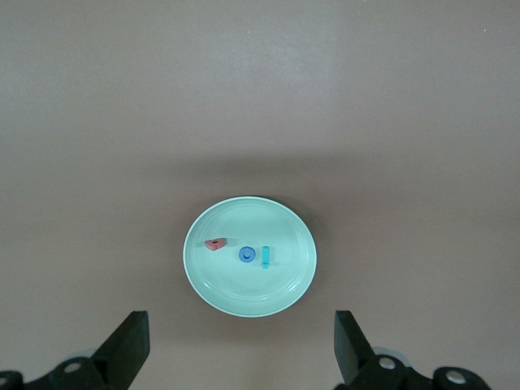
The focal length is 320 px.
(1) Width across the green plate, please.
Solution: The green plate: about 19.7 centimeters.
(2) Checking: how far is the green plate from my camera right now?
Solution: Its depth is about 49.9 centimeters.
